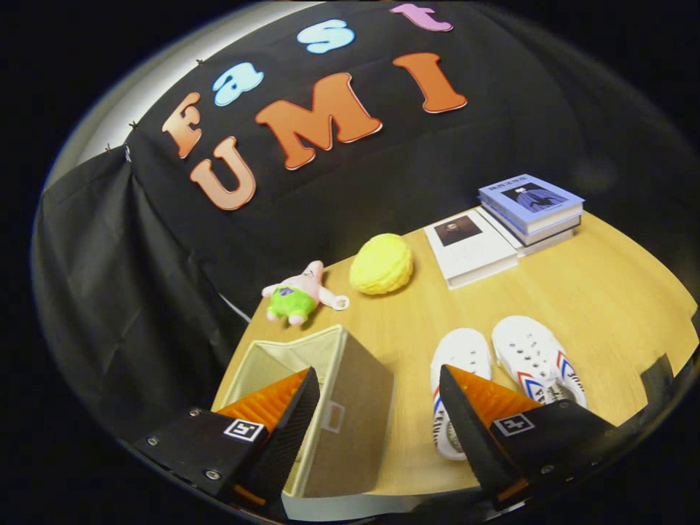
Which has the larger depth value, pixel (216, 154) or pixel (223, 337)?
Pixel (223, 337)
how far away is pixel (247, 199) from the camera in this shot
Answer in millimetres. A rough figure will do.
837 mm
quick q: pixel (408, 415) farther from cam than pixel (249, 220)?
No
